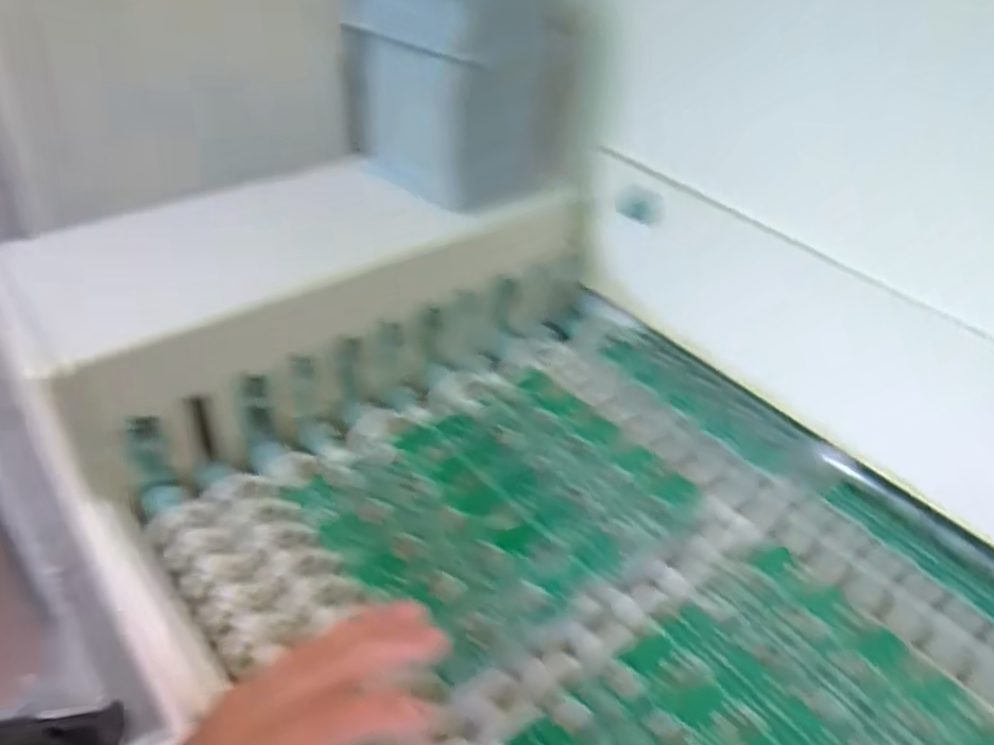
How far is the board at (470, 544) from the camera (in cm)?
48.0
